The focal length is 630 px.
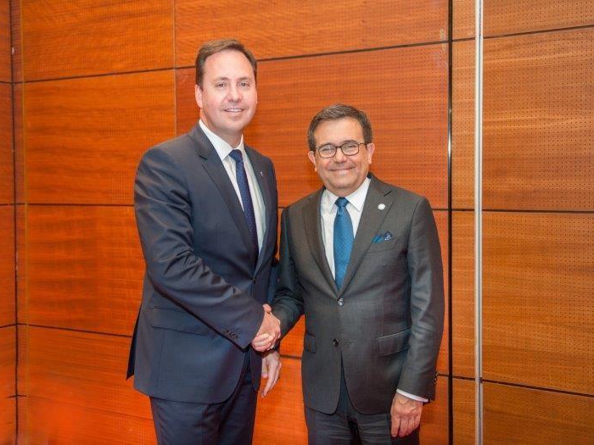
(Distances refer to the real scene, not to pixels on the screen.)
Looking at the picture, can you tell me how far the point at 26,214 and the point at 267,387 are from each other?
2318 mm

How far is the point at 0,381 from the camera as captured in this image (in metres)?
3.85

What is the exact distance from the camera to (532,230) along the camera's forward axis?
259 cm

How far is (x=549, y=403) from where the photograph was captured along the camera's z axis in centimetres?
261

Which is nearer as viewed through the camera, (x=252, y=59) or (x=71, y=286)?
(x=252, y=59)

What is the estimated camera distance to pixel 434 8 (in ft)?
9.18

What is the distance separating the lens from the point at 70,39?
369 cm

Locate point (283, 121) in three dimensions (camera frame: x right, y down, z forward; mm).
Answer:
(-66, -509, 3155)

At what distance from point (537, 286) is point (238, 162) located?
135cm

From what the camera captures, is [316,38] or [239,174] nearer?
[239,174]

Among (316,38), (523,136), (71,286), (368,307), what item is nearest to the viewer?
(368,307)

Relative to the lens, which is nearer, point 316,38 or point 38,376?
point 316,38

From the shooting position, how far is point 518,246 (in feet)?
8.57

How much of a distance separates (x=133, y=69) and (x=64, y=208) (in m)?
0.95

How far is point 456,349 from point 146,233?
5.21ft

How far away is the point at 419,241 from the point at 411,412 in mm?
527

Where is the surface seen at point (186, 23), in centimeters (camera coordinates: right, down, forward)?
(-59, -107, 336)

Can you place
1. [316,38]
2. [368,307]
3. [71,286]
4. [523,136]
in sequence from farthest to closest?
1. [71,286]
2. [316,38]
3. [523,136]
4. [368,307]

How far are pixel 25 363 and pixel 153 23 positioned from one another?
223 cm

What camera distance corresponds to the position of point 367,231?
1968 millimetres

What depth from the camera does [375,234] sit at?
77.2 inches

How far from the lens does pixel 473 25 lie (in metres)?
2.74

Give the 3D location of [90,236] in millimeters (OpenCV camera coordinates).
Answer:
(-1212, 85, 3682)
